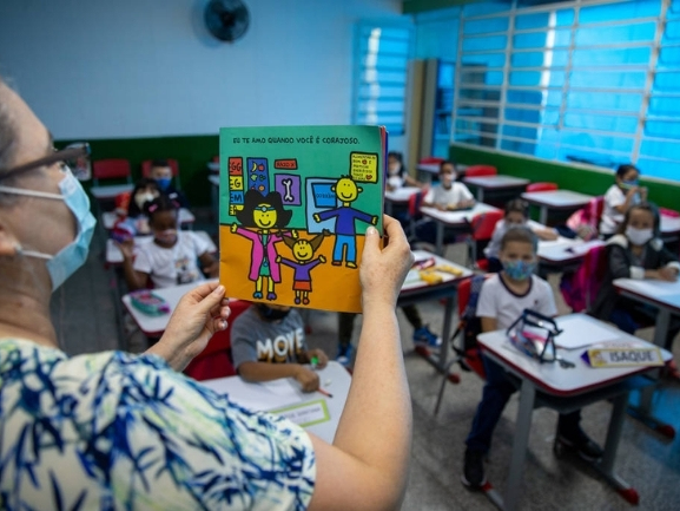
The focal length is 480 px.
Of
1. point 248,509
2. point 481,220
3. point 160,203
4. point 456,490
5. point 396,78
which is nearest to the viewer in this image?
point 248,509

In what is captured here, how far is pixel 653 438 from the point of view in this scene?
272cm

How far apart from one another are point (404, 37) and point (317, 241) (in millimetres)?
7859

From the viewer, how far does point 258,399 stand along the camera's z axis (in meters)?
1.71

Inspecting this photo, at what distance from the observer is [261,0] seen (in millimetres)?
6898

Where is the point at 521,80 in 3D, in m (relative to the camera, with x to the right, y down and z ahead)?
(2.62, -2.52, 6.97)

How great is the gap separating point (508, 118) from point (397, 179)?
2.21 metres

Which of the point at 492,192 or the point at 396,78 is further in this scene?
the point at 396,78

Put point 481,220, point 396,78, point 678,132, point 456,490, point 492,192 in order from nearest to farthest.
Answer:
point 456,490 < point 481,220 < point 678,132 < point 492,192 < point 396,78

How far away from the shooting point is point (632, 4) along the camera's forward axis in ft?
17.9

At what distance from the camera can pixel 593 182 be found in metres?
5.98

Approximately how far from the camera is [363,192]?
90cm

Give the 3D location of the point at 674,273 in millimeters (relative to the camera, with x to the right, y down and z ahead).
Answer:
(2153, 114, 3120)

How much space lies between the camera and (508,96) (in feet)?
23.3

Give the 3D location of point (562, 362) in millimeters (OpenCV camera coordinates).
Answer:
(933, 449, 2026)

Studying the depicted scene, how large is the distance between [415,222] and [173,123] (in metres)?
3.90

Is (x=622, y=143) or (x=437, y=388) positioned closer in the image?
(x=437, y=388)

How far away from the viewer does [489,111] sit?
7.53m

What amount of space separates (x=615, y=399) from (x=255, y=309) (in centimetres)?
176

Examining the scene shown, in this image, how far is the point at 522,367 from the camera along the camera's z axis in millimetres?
1990

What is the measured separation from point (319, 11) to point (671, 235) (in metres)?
5.63

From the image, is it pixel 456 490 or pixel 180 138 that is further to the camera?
pixel 180 138

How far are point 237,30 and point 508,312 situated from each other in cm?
591
